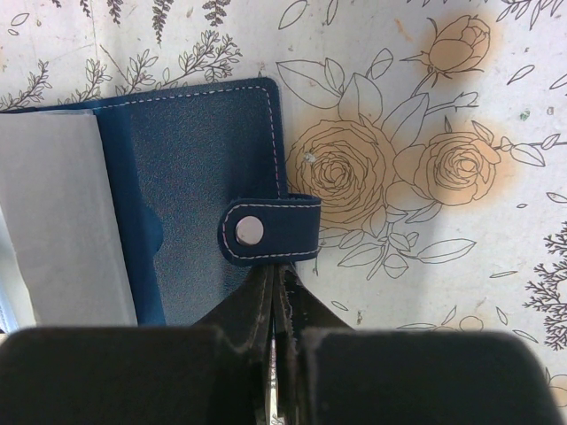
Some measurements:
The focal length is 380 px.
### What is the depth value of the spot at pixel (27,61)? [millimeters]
153

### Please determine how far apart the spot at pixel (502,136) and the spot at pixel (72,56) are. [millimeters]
162

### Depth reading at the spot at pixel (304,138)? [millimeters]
141

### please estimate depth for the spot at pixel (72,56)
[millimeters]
149

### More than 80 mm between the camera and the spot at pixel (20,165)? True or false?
True

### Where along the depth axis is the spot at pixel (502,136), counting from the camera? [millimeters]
129

